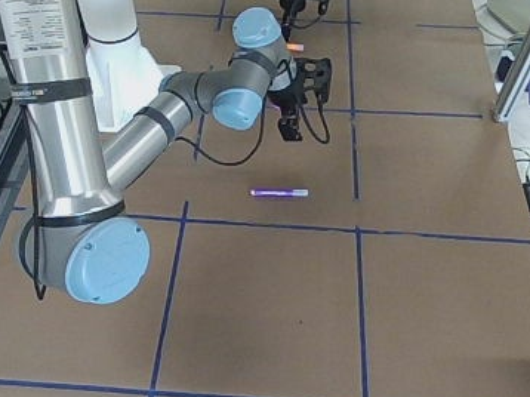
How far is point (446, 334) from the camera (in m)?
1.093
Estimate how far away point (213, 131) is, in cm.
142.3
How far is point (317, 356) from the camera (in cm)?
106.3
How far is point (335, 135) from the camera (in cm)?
140.3
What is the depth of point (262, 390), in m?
1.025
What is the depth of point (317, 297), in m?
1.141
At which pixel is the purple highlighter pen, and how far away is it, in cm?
(258, 191), 129.5 cm
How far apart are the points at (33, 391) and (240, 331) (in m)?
0.406
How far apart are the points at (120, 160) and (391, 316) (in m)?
0.617
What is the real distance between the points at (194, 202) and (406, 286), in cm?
51.6
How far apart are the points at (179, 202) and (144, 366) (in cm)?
40.8
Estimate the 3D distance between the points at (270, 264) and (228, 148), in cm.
36.1
